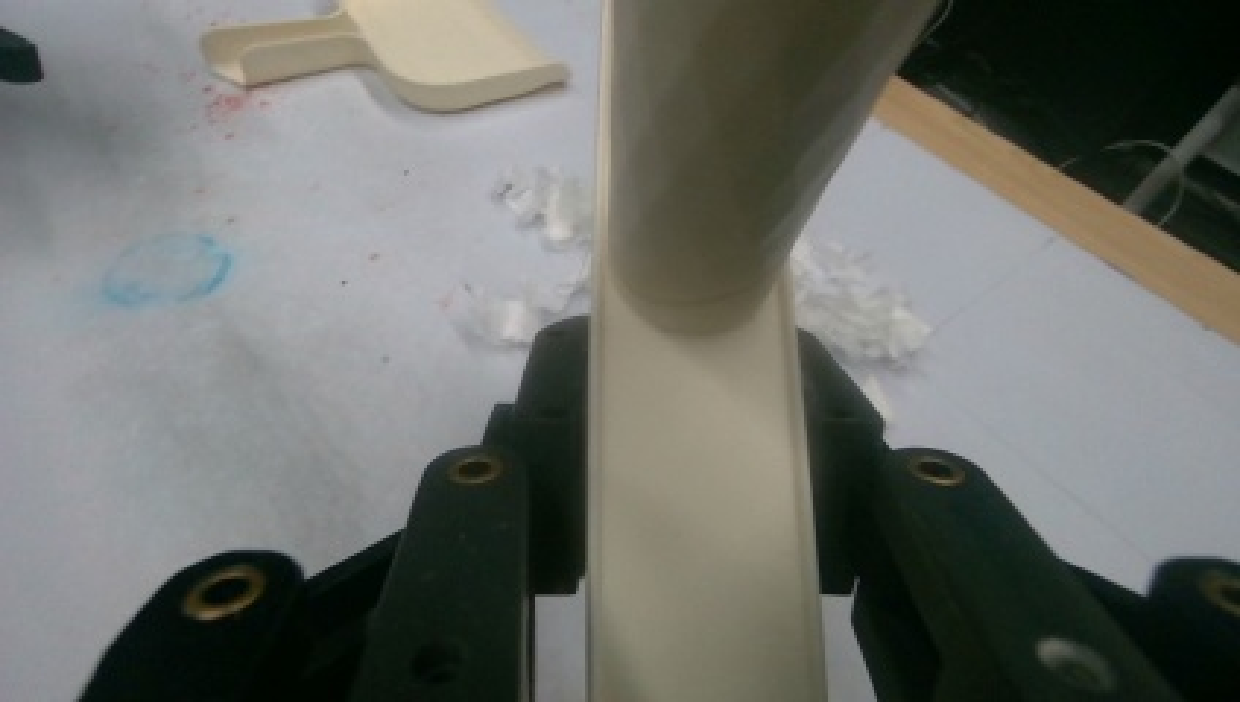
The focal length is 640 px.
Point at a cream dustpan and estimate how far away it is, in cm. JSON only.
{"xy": [425, 51], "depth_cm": 40.2}
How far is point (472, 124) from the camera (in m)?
0.36
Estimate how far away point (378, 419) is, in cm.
23.9
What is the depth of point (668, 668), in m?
0.07
